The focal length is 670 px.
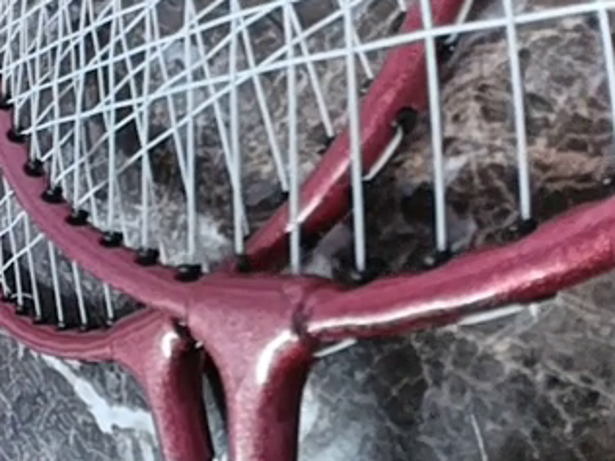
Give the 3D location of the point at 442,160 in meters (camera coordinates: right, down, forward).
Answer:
(0.017, -0.009, 0.085)

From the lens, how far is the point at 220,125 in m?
0.110

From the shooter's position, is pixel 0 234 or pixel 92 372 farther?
pixel 0 234

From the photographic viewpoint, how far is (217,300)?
0.272ft

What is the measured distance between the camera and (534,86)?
7.7 centimetres

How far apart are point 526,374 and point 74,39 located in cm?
11.8

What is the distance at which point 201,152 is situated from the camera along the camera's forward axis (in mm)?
113

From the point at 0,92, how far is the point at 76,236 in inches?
2.77

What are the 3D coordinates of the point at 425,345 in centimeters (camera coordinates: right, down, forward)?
(1.5, 1.5, 8.5)

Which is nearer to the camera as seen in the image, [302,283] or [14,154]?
[302,283]

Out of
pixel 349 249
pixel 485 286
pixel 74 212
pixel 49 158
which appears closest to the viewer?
pixel 485 286

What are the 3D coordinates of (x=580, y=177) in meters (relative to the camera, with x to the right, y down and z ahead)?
(0.032, -0.006, 0.073)

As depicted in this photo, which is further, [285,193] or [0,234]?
[0,234]

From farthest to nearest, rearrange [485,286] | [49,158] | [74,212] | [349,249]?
[49,158] > [74,212] > [349,249] > [485,286]

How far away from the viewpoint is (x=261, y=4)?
0.104 meters

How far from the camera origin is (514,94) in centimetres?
7.8

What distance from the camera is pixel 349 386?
0.093 m

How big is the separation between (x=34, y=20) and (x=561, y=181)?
13.4 centimetres

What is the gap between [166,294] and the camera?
3.66 inches

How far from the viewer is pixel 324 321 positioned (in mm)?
73

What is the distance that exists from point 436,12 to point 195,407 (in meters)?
0.068

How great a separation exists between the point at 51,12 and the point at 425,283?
4.84 inches

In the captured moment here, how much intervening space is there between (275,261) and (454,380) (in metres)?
0.029
